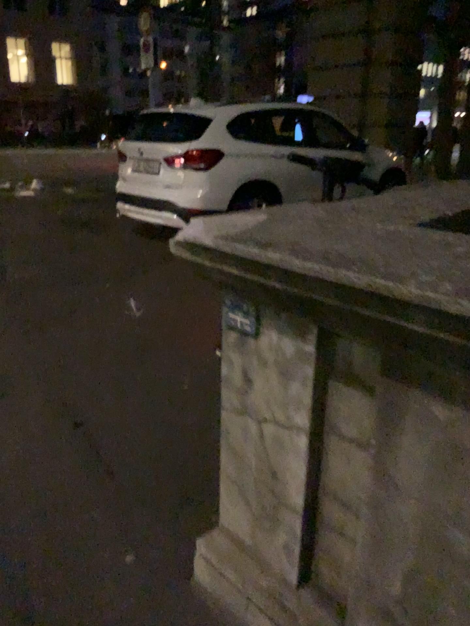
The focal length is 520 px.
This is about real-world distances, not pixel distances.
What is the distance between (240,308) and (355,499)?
1.60 feet

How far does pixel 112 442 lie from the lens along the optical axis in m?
2.25

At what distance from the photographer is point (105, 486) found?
6.47 feet

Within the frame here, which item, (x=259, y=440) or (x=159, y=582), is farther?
(x=159, y=582)

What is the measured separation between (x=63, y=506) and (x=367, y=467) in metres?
1.24

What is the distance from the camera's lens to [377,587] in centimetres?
108

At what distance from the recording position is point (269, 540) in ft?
4.30

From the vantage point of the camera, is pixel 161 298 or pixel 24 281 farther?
pixel 24 281

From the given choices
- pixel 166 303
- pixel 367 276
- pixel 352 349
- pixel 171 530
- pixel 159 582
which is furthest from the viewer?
pixel 166 303

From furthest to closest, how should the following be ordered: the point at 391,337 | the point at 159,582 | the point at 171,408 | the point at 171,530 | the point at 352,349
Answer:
the point at 171,408
the point at 171,530
the point at 159,582
the point at 352,349
the point at 391,337

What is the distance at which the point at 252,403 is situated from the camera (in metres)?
1.26

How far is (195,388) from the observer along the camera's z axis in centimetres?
273

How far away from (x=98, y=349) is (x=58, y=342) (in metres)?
0.30

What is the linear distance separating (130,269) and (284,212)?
3914mm

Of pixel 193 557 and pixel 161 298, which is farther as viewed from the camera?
pixel 161 298

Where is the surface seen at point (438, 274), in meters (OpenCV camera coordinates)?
(0.31, -0.05, 0.79)

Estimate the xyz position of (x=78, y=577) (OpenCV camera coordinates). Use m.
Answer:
(-0.47, 0.82, 1.58)

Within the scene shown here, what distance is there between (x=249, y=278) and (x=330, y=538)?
64 cm

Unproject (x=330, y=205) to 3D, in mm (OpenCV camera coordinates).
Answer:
(241, -252, 1313)

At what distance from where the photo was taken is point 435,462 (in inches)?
35.9

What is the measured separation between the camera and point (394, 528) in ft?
3.31

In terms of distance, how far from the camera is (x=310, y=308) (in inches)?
39.6

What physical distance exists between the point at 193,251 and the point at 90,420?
1.52 metres
